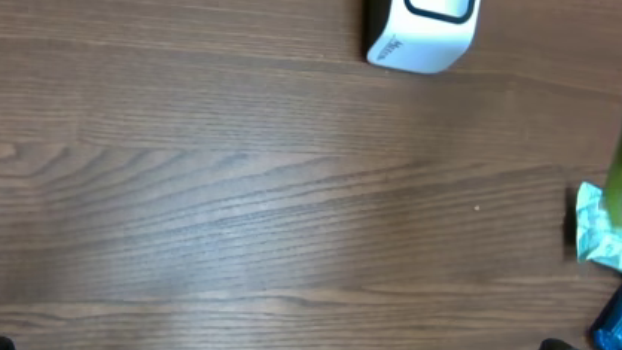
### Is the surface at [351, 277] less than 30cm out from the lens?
No

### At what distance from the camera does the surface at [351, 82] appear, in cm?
Looks like 48.1cm.

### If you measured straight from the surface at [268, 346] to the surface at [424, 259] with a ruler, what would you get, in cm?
About 17.3cm, straight-line.

